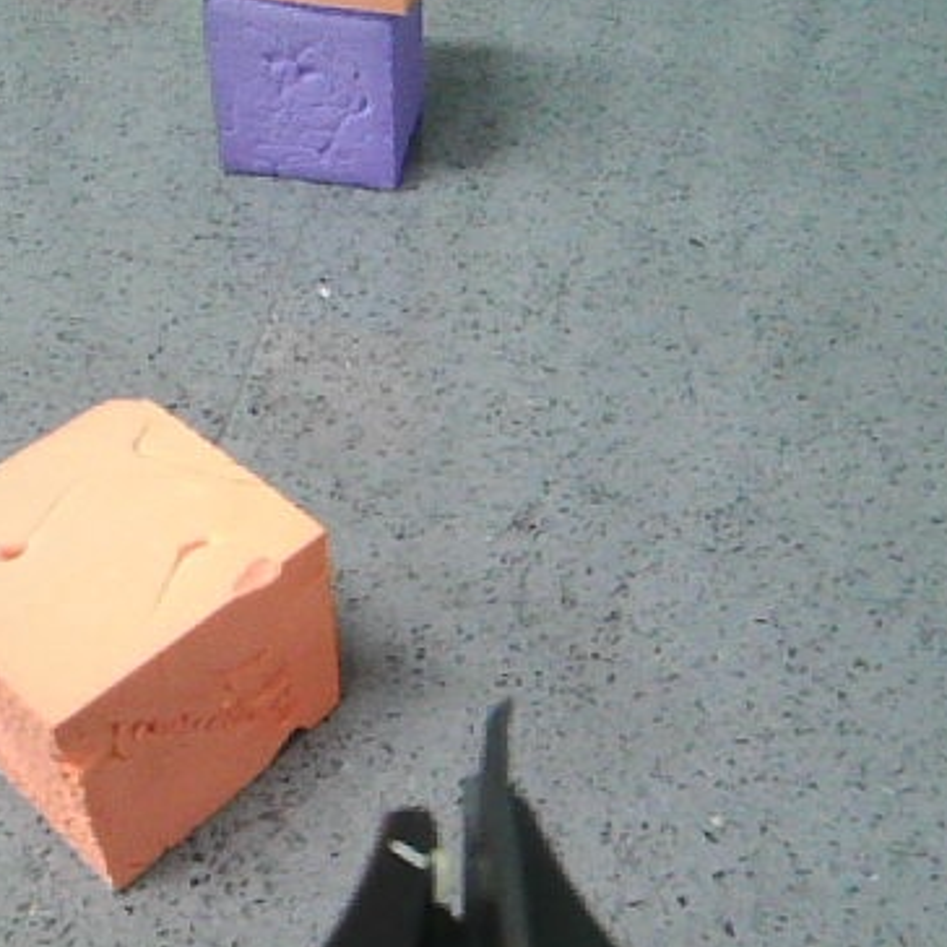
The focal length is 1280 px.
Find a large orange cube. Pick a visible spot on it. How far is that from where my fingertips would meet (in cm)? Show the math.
Where the fingertips would meet: pixel (469, 904), depth ~ 11.7 cm
Large orange cube: pixel (113, 602), depth ~ 23.2 cm
Ahead = object depth - fingertip depth = 23.2 - 11.7 = 11.5 cm
Right of the fingertips ~ -6.1 cm
Down from the fingertips ~ -2.3 cm
Total distance = sqrt(ahead**2 + right**2 + down**2) = sqrt(11.5**2 + (-6.1)**2 + (-2.3)**2) = 13.2 cm
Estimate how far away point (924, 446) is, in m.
0.347
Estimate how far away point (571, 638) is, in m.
0.303
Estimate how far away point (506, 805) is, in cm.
11.2
